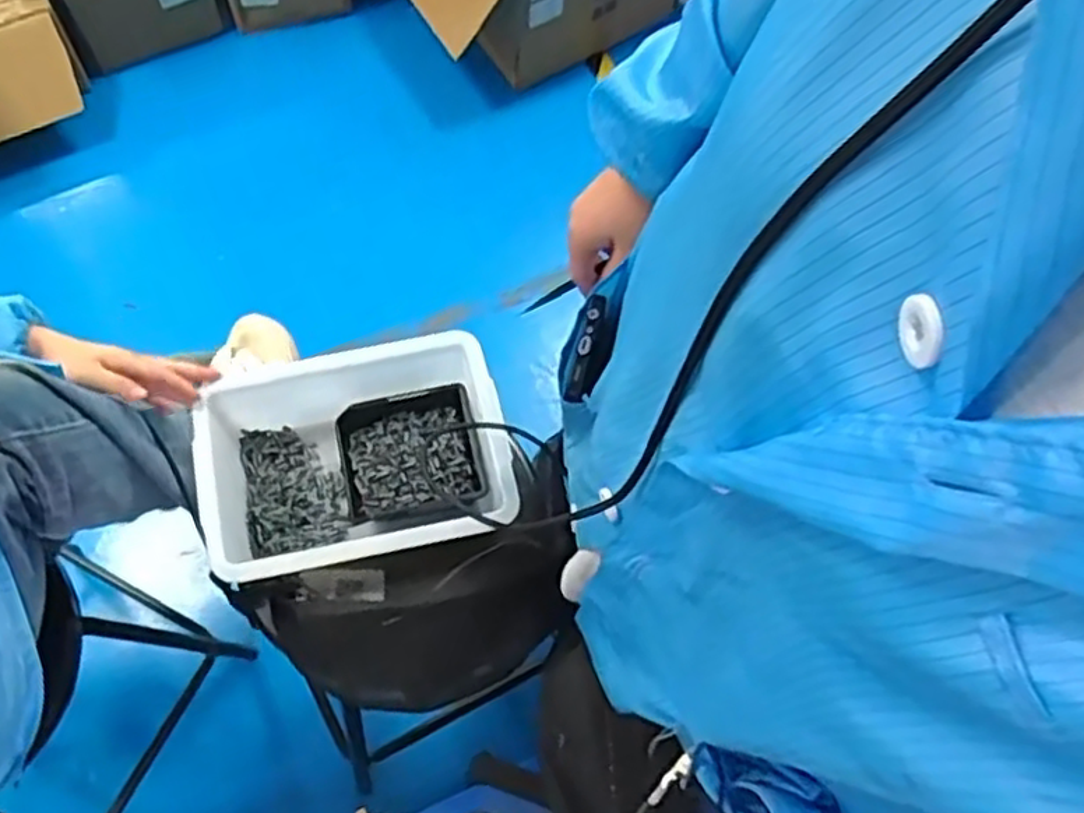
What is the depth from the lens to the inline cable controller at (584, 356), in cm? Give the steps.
Opposite edges: (607, 298), (562, 401)
Actual size across the view ≈ 7.6 cm
Size in the image = sqrt((607 - 562)^2 + (401 - 298)^2) = 112 px
Focal length ≈ 860 px
Depth = focal length * actual size / size in the image = 860 * 7.6 / 112 = 58.4 cm
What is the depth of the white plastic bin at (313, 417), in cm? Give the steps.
Opposite edges: (198, 512), (513, 444)
Actual size across the view ≈ 31.4 cm
Size in the image = sqrt((513 - 198)^2 + (512 - 444)^2) = 322 px
Depth = focal length * actual size / size in the image = 860 * 31.4 / 322 = 83.9 cm
